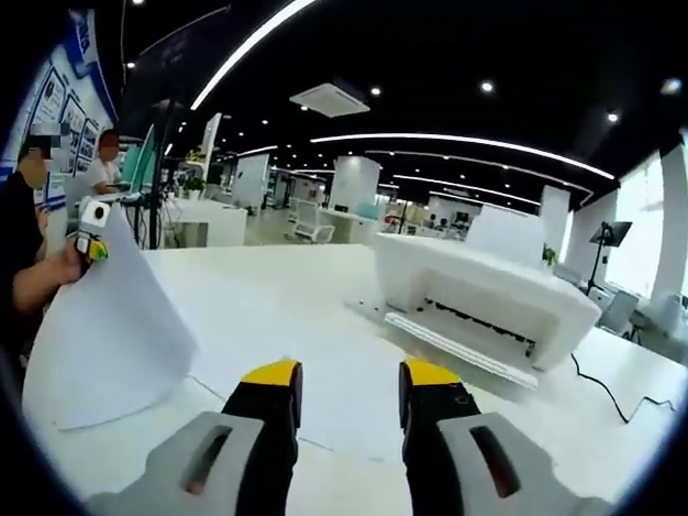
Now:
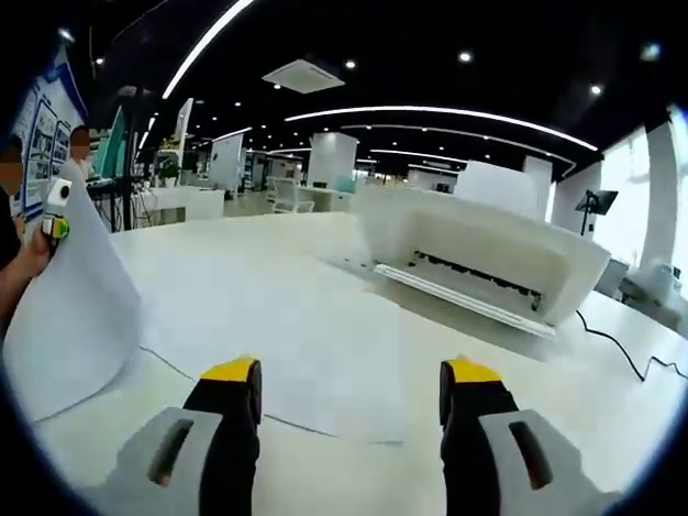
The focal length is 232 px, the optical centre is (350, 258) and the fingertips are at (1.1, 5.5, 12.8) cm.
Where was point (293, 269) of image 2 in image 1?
[313, 309]
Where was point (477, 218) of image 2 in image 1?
[479, 276]
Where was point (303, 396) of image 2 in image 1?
[317, 424]
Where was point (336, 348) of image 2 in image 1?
[346, 387]
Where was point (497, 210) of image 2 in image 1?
[497, 270]
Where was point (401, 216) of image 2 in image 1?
[413, 270]
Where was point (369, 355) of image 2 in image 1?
[373, 395]
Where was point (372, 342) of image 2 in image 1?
[376, 384]
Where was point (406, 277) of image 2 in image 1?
[412, 328]
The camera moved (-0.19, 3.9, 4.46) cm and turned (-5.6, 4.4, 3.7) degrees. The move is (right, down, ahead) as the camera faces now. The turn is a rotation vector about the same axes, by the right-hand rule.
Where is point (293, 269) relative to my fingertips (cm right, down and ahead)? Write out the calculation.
In image 1: (313, 309)
Lens distortion: too large to triangulate
Estimated depth ≈ 35.5 cm
Right of the camera ≈ -8.9 cm
Down from the camera ≈ 1.6 cm
From the fingertips = (right, down, depth) - fingertips = (-8.9, 1.6, 35.5) - (1.1, 5.5, 12.8) = (-10.0, -3.9, 22.7) cm
Is that point where the fingertips would close? no
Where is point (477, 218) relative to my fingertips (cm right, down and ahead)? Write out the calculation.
In image 1: (479, 276)
Lens distortion: too large to triangulate
Estimated depth ≈ 26.8 cm
Right of the camera ≈ 16.6 cm
Down from the camera ≈ -5.3 cm
From the fingertips = (right, down, depth) - fingertips = (16.6, -5.3, 26.8) - (1.1, 5.5, 12.8) = (15.5, -10.8, 14.0) cm
Is that point where the fingertips would close? no
